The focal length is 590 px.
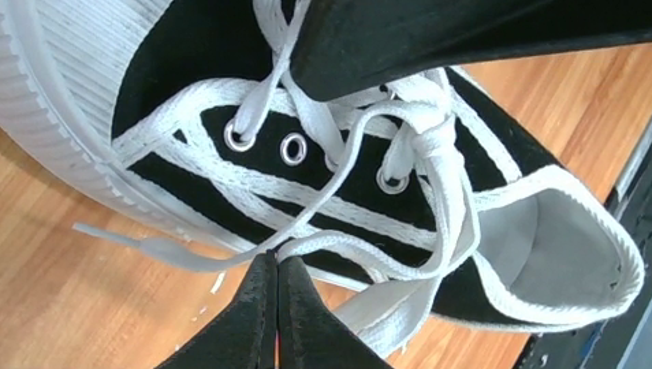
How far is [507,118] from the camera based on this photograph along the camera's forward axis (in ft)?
0.624

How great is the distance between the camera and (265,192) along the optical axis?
0.517 feet

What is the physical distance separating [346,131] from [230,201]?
3.7 centimetres

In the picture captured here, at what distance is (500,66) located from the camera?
290 millimetres

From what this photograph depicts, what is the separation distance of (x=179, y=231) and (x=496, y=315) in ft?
0.349

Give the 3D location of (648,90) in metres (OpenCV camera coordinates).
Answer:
(0.206, -0.060, 0.394)

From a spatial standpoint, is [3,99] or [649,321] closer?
[3,99]

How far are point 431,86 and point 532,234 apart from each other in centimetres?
10.0

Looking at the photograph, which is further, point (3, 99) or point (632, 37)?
point (3, 99)

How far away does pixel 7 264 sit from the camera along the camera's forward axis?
0.160m

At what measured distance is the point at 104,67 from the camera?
0.421 ft

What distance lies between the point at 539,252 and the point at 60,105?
0.179m

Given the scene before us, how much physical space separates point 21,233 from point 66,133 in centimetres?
4.7

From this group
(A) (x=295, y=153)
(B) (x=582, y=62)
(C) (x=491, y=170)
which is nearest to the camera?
(A) (x=295, y=153)

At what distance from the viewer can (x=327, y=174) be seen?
0.162 metres

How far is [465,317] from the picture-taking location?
198 millimetres

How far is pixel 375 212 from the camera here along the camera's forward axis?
169 mm

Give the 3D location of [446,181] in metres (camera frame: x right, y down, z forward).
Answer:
(0.030, -0.001, 0.151)

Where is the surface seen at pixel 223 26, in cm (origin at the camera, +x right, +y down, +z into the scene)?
(-2.6, -3.9, 14.6)

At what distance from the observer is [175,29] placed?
0.138 metres

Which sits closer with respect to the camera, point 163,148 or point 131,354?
point 163,148

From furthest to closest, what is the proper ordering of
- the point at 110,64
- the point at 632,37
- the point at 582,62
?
the point at 582,62, the point at 110,64, the point at 632,37

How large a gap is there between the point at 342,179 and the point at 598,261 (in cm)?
11.6
